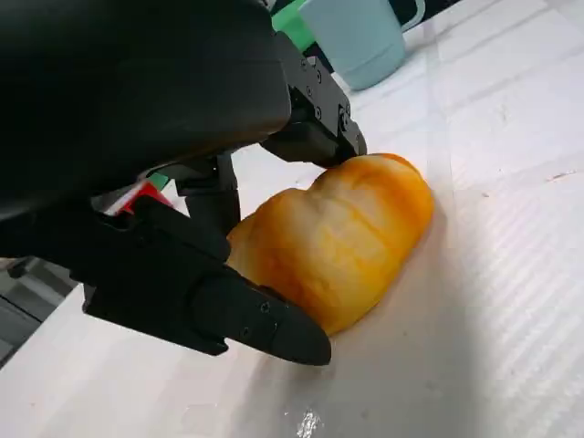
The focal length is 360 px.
The distance from the camera to the bread near [333, 239] is 13.0 cm.
The spot at pixel [542, 99] appears at a camera distance of 17.4 cm.
Judging by eye, the spot at pixel [436, 419] is 9.7 cm from the camera.
